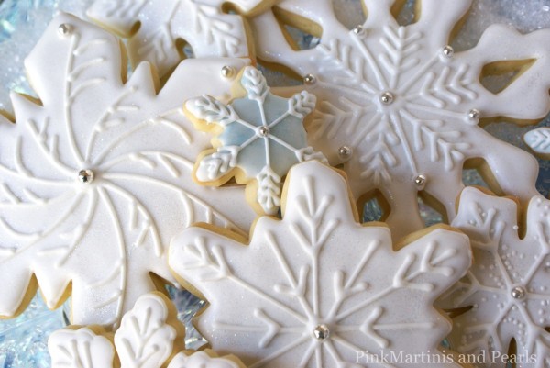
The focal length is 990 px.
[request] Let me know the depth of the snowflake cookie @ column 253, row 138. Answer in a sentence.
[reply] The distance from the camera to the snowflake cookie @ column 253, row 138 is 318 mm.
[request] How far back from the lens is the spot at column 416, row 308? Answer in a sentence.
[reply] From the lens, the spot at column 416, row 308 is about 305 mm away.
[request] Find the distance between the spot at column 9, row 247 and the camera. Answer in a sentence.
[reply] From where the picture was taken, the spot at column 9, row 247 is about 323 mm away.
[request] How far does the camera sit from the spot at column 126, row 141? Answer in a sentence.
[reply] The distance between the lens and the spot at column 126, row 141 is 328 mm.
